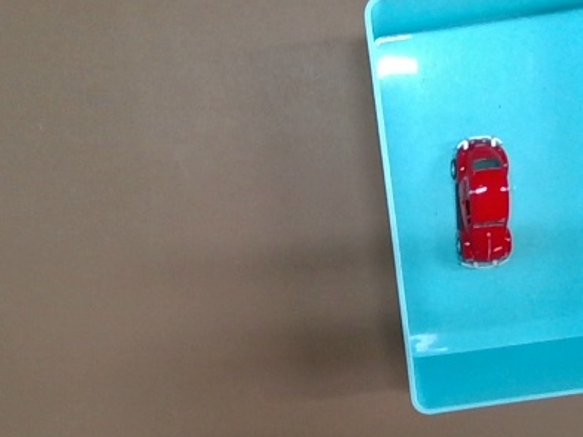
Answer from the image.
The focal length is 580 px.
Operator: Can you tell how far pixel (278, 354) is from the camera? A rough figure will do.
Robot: approximately 55 cm
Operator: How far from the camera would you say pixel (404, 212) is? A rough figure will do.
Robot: approximately 53 cm
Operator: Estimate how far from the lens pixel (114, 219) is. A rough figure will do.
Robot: approximately 54 cm
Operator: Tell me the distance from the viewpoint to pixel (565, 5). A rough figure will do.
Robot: approximately 48 cm
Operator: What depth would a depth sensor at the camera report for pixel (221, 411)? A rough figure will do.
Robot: approximately 56 cm
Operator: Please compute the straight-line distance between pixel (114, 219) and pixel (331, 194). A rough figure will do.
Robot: approximately 20 cm
